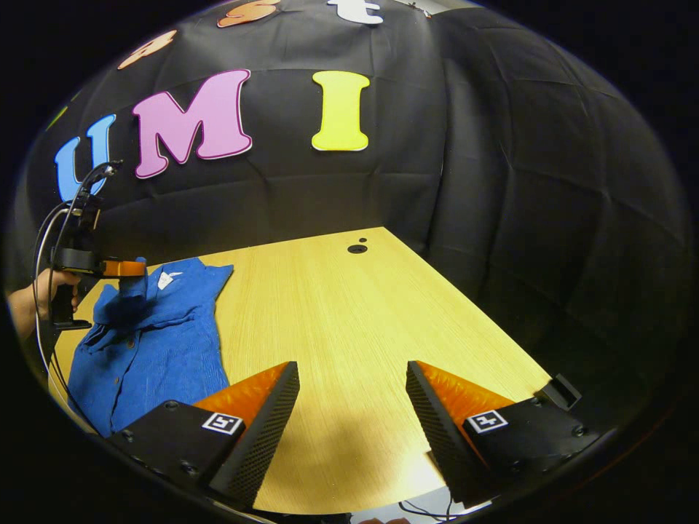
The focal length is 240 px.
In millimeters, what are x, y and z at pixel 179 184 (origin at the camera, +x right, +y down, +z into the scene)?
(-462, -247, 482)

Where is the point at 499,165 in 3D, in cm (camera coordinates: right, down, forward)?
(42.0, -30.8, 50.2)

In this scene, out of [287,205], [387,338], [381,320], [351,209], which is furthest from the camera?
[351,209]

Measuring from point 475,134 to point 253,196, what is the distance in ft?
2.227

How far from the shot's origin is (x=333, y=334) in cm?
36.1

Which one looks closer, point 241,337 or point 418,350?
point 418,350

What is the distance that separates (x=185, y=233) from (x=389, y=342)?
0.658m

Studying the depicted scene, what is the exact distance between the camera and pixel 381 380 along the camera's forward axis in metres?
0.274

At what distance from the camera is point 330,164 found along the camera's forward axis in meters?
0.590

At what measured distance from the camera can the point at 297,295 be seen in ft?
1.510

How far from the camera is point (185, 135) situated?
1.316 ft

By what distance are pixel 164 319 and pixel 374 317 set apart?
419 mm

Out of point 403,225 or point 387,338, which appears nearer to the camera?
point 387,338

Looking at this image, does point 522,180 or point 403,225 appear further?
point 403,225

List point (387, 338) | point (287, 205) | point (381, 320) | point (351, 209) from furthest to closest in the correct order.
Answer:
point (351, 209), point (287, 205), point (381, 320), point (387, 338)

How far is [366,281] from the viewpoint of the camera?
1.631 feet

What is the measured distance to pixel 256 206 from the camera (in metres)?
0.610

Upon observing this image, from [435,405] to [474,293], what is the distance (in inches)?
29.16

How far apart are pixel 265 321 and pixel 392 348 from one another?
0.228 meters

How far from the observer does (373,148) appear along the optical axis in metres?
0.589

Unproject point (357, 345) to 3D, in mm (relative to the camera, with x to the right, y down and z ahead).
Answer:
(13, 145, 337)

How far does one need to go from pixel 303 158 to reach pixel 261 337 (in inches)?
19.77

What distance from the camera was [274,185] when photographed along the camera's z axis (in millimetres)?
586
